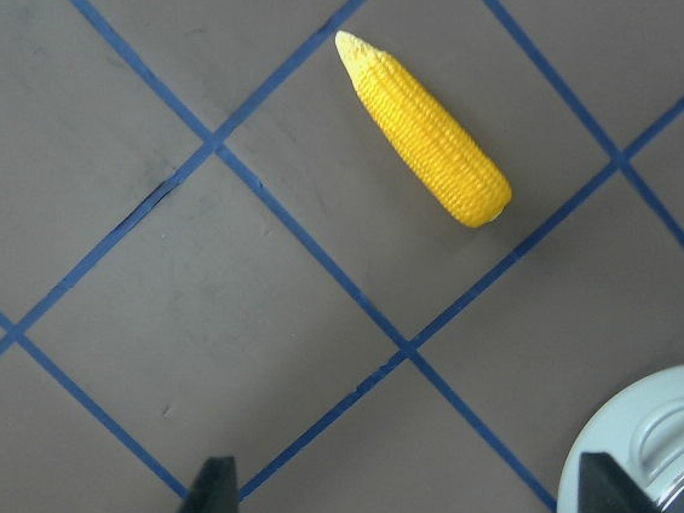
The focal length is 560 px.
Range to the point at (526, 505) in metres? Answer: around 0.507m
depth of the point at (183, 52)
Report lengths in metres. Answer: around 0.454m
What's the depth of the point at (86, 336) in this frame in metres? Answer: around 0.492m
